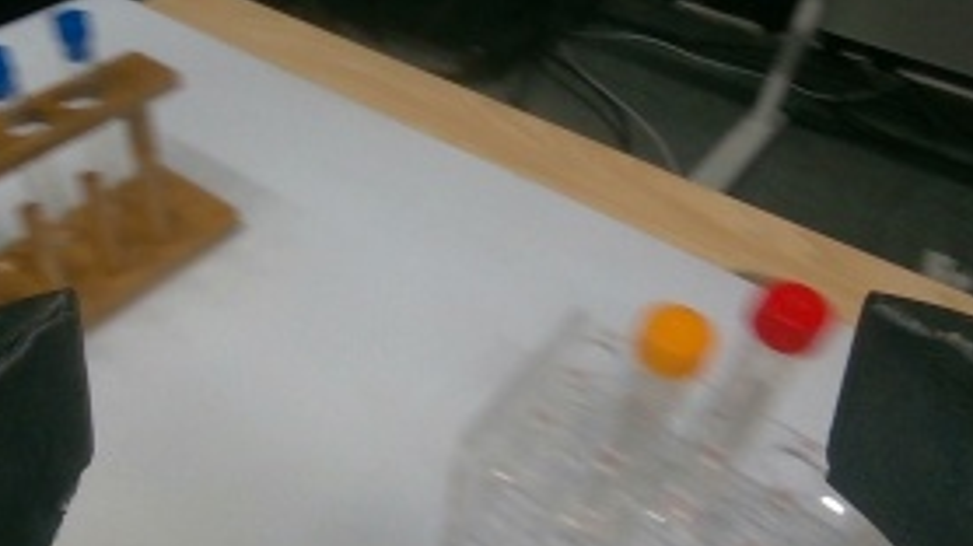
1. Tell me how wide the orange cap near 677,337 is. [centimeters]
2.0
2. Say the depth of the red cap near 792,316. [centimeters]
21.0
